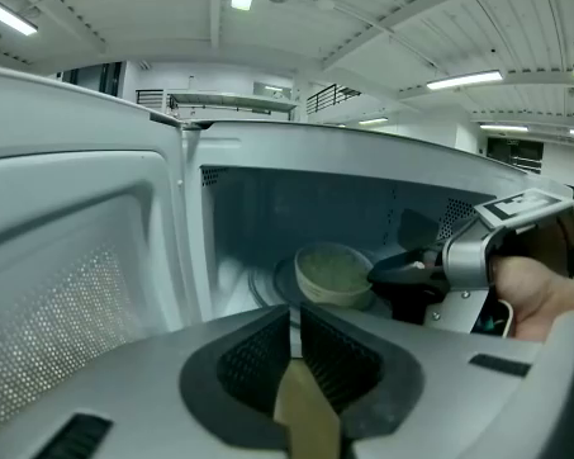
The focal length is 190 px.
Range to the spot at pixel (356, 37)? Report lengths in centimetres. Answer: 181.9 centimetres
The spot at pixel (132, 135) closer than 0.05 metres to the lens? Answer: No
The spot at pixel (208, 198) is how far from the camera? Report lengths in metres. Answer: 0.164 metres
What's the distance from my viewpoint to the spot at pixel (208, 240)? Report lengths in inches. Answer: 6.8 inches
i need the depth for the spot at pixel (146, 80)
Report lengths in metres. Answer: 3.380 metres
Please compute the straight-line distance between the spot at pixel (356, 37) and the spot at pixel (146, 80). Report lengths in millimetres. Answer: 4981 millimetres
